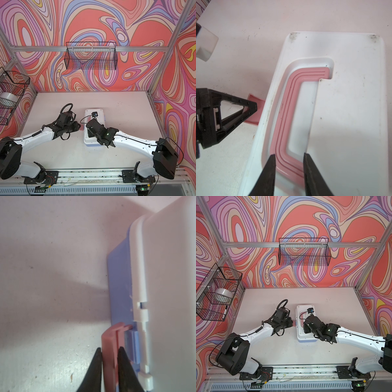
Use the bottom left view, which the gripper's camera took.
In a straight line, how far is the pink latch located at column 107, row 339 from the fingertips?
About 12 millimetres.
